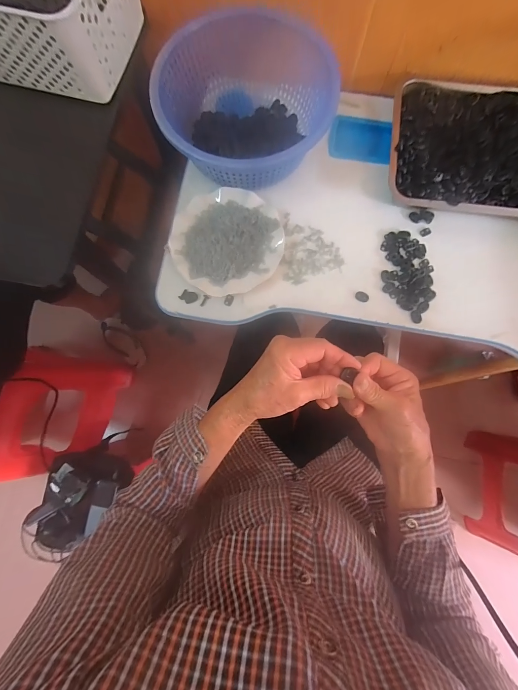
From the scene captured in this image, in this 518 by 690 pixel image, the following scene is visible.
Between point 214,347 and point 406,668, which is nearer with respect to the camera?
point 406,668

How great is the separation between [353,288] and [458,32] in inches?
16.54

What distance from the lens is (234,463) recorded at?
447 mm

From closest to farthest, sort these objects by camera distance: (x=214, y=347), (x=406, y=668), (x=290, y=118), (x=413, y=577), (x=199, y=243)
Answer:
(x=406, y=668) → (x=413, y=577) → (x=199, y=243) → (x=290, y=118) → (x=214, y=347)

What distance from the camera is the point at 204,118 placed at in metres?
0.540

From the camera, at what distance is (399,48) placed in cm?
48.5

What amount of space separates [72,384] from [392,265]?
91.0cm

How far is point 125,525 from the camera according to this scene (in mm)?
315

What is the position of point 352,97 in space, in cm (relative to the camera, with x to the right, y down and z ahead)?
(17.0, -44.9, 53.4)

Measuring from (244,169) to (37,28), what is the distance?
0.282 metres

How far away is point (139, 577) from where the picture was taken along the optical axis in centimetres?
26.1

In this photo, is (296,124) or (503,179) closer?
(503,179)

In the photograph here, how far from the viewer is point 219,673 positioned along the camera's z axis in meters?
0.173

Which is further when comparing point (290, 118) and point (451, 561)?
point (290, 118)

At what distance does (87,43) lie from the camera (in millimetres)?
370

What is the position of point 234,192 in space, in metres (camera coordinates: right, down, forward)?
(-0.042, -0.264, 0.508)

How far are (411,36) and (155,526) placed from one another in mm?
795

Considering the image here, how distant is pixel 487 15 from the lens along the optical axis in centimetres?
43.5

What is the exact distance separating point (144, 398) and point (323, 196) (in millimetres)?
873

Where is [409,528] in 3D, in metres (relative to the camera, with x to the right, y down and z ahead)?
(0.165, 0.202, 0.323)

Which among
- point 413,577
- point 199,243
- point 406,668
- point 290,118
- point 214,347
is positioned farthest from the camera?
point 214,347

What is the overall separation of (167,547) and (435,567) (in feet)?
0.957

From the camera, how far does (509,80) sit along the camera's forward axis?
0.492 meters
